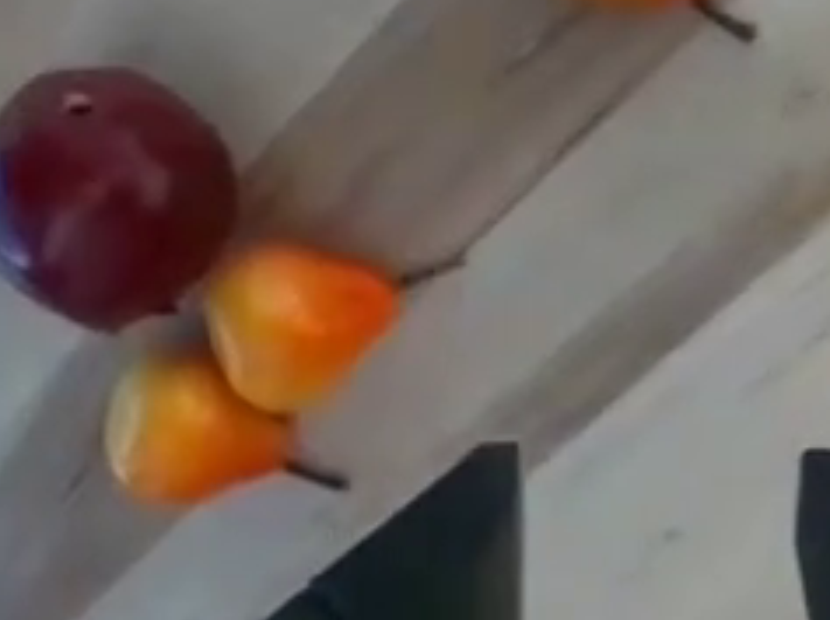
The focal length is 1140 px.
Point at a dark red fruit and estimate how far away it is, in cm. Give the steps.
Pixel: (99, 173)
Edges: (32, 296), (168, 92)
Apparent size = sqrt((168 - 32)^2 + (296 - 92)^2) = 245 px
Actual size: about 4.4 cm
Distance = focal length * actual size / apparent size = 1140 * 4.4 / 245 = 20.5 cm
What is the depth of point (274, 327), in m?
0.217
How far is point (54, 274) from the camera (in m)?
0.200
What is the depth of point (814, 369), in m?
0.231
